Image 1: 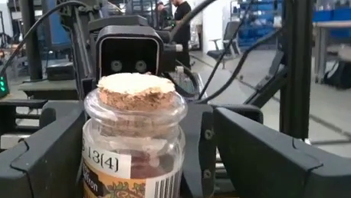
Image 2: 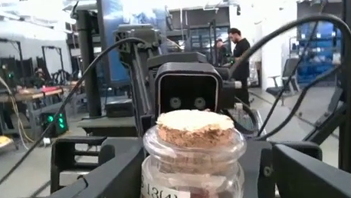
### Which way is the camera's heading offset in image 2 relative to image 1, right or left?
Left.

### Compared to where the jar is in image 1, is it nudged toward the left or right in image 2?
Right.

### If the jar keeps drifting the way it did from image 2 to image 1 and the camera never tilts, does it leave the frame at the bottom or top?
Top.

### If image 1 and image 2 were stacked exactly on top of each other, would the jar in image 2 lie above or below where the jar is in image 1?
Below.

